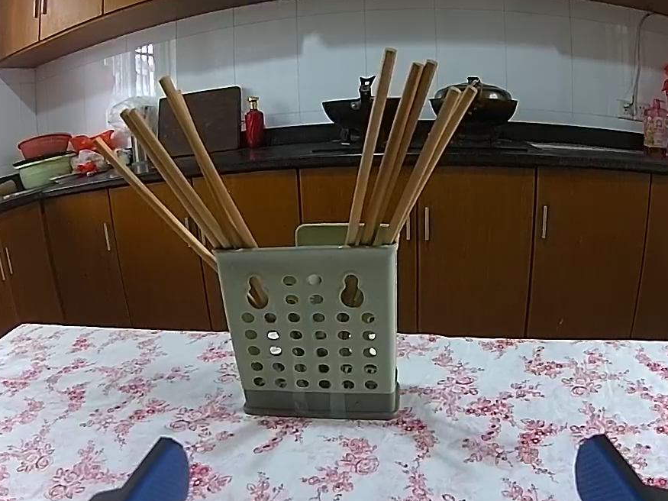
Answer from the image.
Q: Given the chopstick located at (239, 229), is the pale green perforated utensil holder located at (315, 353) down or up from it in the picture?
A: down
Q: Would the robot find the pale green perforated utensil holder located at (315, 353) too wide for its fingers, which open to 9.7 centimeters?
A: Yep.
